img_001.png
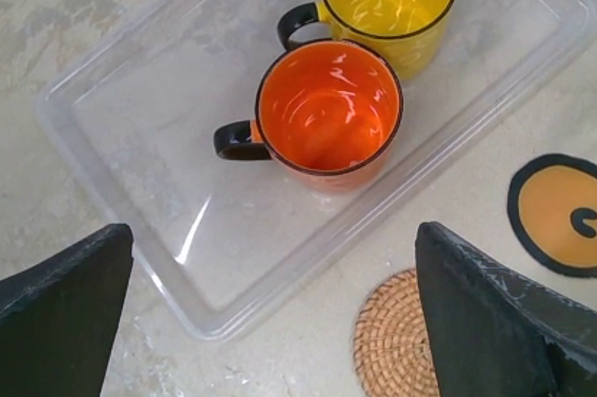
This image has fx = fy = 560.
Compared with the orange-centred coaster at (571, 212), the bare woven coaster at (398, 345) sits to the left in the photo.
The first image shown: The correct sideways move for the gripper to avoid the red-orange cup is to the left.
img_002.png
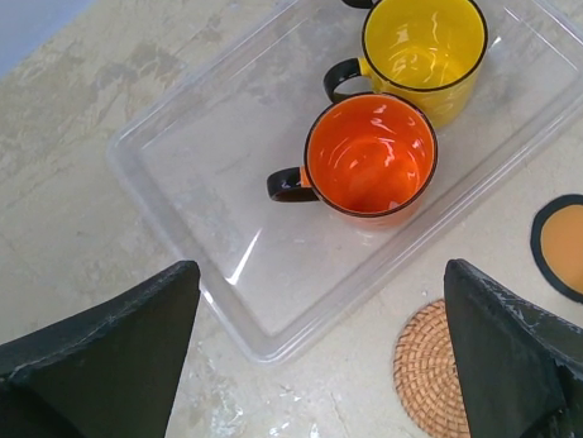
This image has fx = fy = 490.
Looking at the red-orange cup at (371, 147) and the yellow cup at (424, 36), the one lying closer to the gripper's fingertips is the red-orange cup.
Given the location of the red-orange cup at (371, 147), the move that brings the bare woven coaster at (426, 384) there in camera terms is 1.6 in left, 7.1 in up and 1.2 in forward.
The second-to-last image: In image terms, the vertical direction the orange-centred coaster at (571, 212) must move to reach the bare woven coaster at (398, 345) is down.
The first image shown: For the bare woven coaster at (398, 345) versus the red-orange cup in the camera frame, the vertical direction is down.
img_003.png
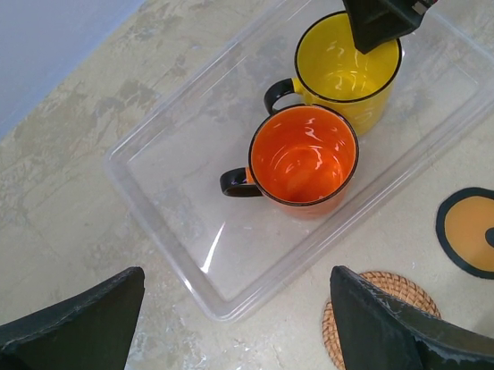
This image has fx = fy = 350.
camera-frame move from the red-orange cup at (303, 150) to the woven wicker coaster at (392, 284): 3.2 in right, 5.1 in down and 0.9 in back
